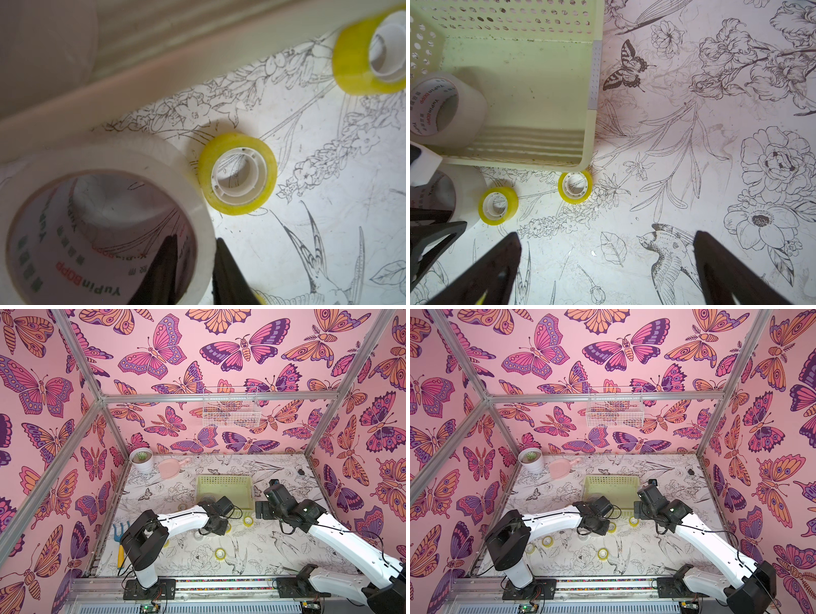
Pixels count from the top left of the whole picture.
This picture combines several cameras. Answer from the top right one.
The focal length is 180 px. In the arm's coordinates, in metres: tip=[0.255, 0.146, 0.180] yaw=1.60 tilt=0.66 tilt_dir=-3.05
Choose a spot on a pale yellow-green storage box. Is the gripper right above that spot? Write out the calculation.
Pale yellow-green storage box: at (528, 87)
Where the gripper would land: (614, 202)
Error right in the image ≈ -0.139 m
Error up in the image ≈ 0.164 m
Image right, in the arm's axes = (cos(yaw), sin(yaw)) = (cos(1.60), sin(1.60)) = (-0.029, 1.000)
Image up, in the arm's axes = (-sin(yaw), cos(yaw)) = (-1.000, -0.029)
Move = error right × image right + error up × image up = -0.139 × (-0.029, 1.000) + 0.164 × (-1.000, -0.029) = (-0.160, -0.144) m
Goal = tip + move = (0.255, 0.146) + (-0.160, -0.144) = (0.095, 0.002) m
Distance to move = √((-0.160)² + (-0.144)²) = 0.215 m
Lined up (within 0.02 m)? 0.215 ≥ 0.02, so no
